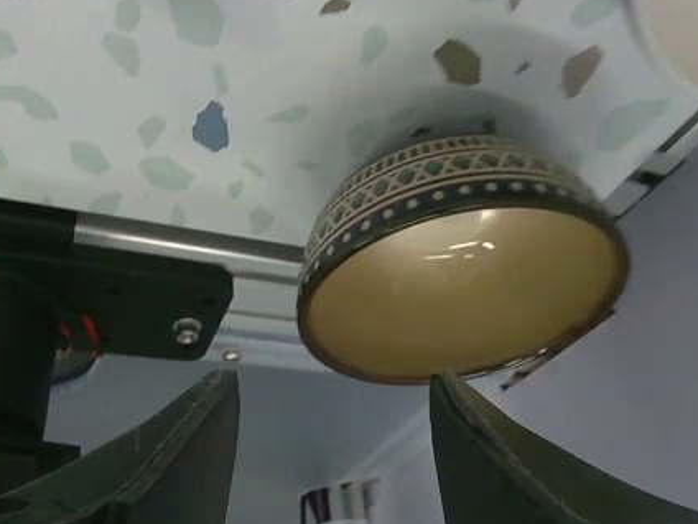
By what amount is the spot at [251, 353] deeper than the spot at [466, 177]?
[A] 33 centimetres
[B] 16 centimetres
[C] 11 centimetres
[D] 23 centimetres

B

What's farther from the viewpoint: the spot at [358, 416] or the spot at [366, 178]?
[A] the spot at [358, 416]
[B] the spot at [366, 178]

A

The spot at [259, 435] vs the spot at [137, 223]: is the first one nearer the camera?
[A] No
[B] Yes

A

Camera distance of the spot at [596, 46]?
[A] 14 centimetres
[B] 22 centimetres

B

